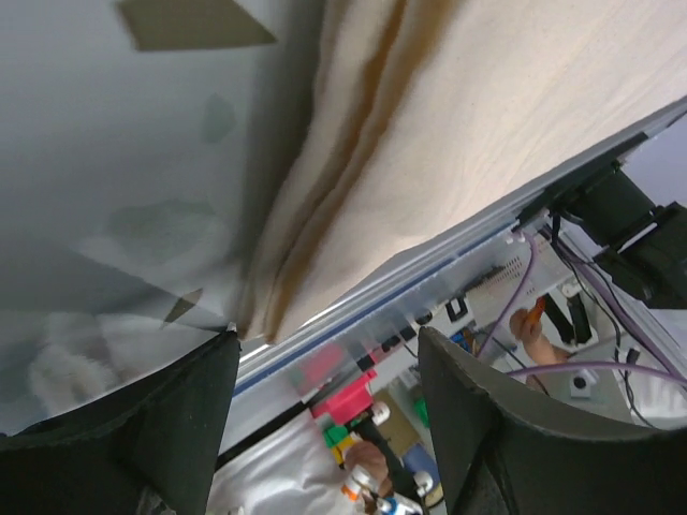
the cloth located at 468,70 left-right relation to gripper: right
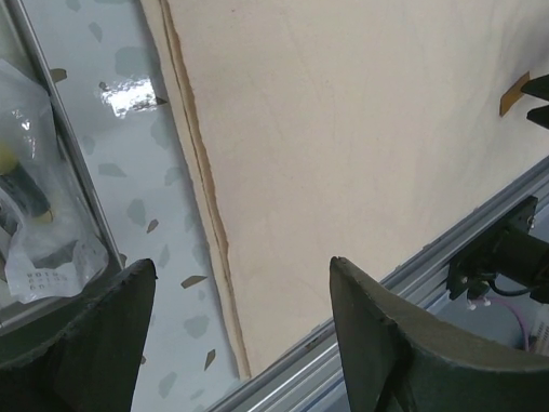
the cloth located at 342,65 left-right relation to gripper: right
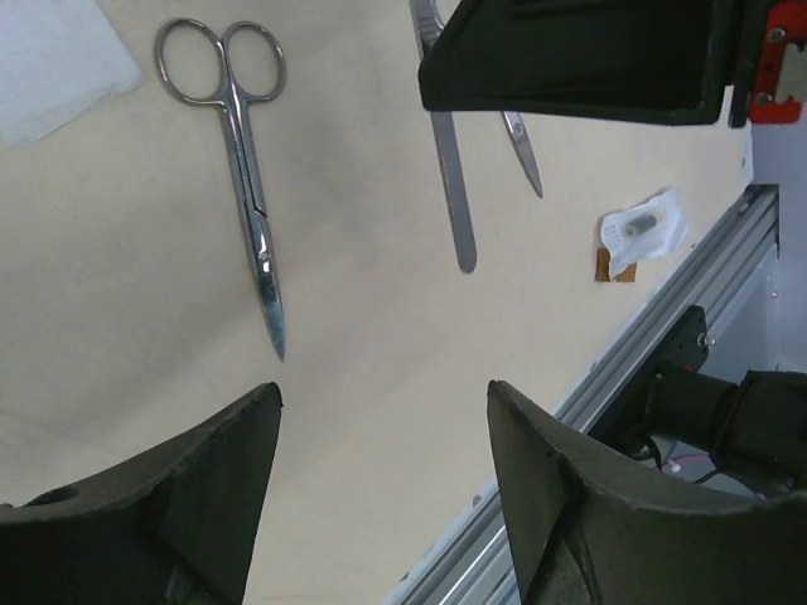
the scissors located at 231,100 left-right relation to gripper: left
